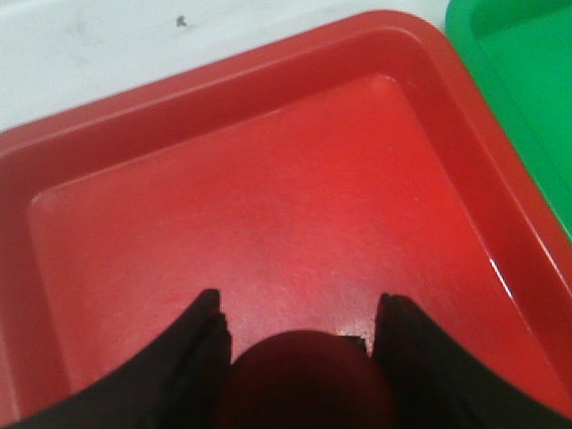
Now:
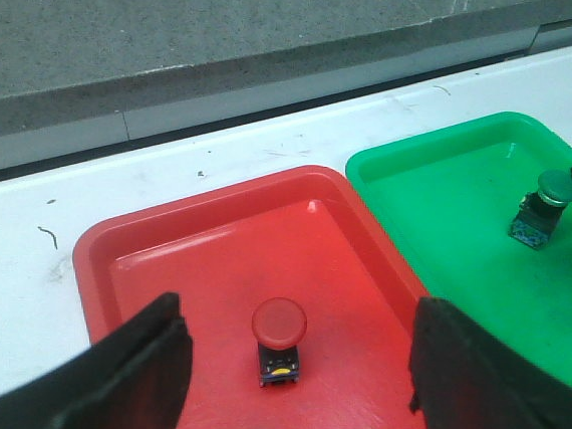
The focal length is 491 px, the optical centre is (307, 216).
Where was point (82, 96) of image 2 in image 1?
out of view
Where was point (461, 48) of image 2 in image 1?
out of view
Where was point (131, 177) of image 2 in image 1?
[63, 28]
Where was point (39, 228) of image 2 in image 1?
out of view
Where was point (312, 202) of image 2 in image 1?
[379, 80]
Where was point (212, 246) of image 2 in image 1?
[202, 169]
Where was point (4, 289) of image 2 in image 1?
out of view
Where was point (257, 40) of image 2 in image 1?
out of view
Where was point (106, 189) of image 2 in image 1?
[21, 53]
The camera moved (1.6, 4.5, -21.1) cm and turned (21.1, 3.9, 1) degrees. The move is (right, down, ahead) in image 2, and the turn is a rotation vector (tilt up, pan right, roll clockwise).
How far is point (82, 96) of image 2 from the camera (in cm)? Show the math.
Same point in image 1: out of view, so can't triangulate
Depth ≈ 47.3 cm
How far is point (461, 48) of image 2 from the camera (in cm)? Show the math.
Same point in image 1: out of view, so can't triangulate
Depth ≈ 67.5 cm
